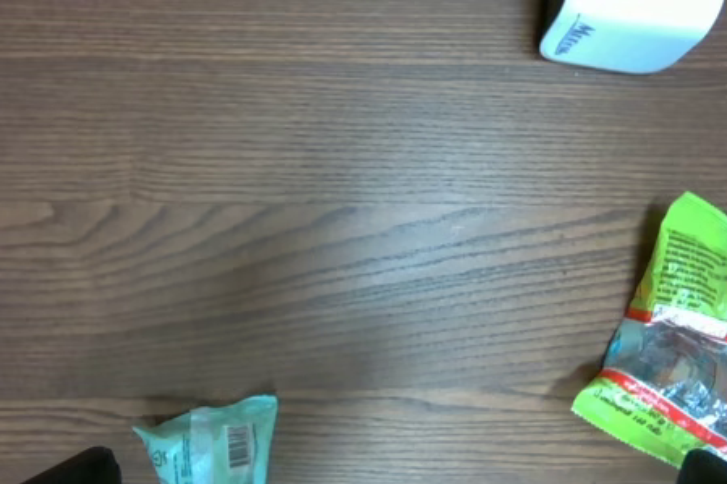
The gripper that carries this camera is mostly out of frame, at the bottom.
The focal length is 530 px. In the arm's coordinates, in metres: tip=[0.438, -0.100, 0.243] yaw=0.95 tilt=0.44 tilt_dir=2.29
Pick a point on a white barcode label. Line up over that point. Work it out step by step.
White barcode label: pixel (238, 434)
Spot straight below the gripper: (348, 334)
Gap right in the picture ≈ -0.066 m
Gap up in the picture ≈ -0.059 m
Picture right, in the arm's axes = (cos(yaw), sin(yaw)) = (cos(0.95), sin(0.95)) = (0.582, 0.813)
Picture up, in the arm's axes = (-sin(yaw), cos(yaw)) = (-0.813, 0.582)
Move = gap right × picture right + gap up × picture up = -0.066 × (0.582, 0.813) + (-0.059) × (-0.813, 0.582) = (0.010, -0.088) m
Goal = tip + move = (0.438, -0.100) + (0.010, -0.088) = (0.448, -0.188) m
Distance to move = √(0.010² + (-0.088)²) = 0.089 m
Lined up already (within 0.02 m)? 0.089 ≥ 0.02, so no
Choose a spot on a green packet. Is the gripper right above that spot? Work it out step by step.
Green packet: pixel (692, 389)
Spot straight below the gripper: (348, 334)
Gap right in the picture ≈ 0.214 m
Gap up in the picture ≈ -0.030 m
Picture right, in the arm's axes = (cos(yaw), sin(yaw)) = (cos(0.95), sin(0.95)) = (0.582, 0.813)
Picture up, in the arm's axes = (-sin(yaw), cos(yaw)) = (-0.813, 0.582)
Move = gap right × picture right + gap up × picture up = 0.214 × (0.582, 0.813) + (-0.030) × (-0.813, 0.582) = (0.149, 0.157) m
Goal = tip + move = (0.438, -0.100) + (0.149, 0.157) = (0.587, 0.057) m
Distance to move = √(0.149² + 0.157²) = 0.216 m
Lined up (within 0.02 m)? 0.216 ≥ 0.02, so no
